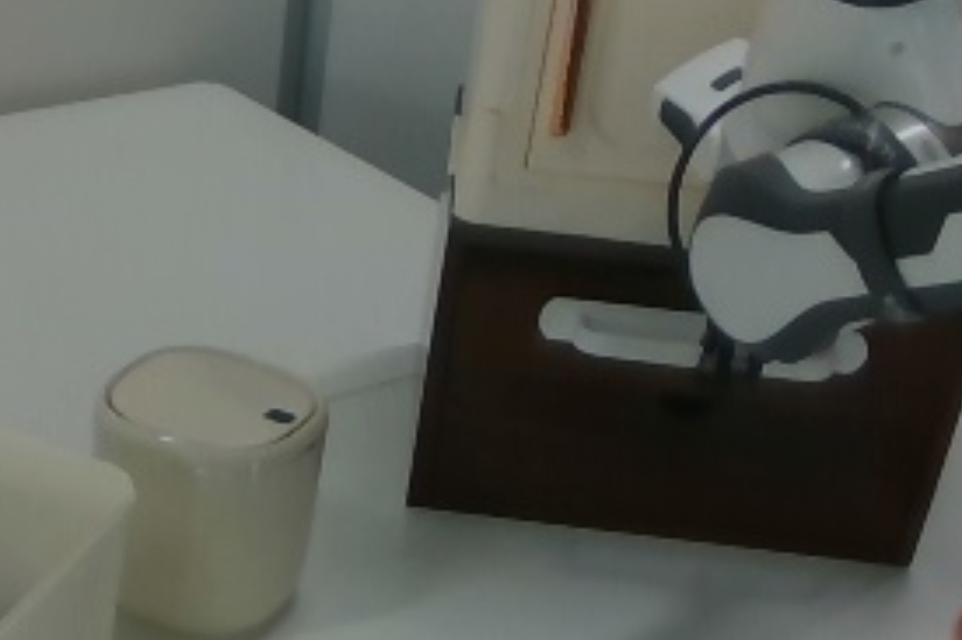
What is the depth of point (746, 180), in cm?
101.0
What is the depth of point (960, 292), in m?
0.911
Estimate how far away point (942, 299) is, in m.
0.921
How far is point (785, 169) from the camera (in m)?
1.008
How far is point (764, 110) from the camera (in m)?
1.087
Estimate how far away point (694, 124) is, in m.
1.166
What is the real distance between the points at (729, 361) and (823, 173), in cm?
24.7
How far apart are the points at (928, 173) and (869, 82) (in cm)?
14.3
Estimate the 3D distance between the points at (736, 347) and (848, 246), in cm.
28.6
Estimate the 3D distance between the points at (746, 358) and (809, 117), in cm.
19.6
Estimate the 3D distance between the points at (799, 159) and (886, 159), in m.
0.040
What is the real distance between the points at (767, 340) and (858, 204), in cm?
10.5
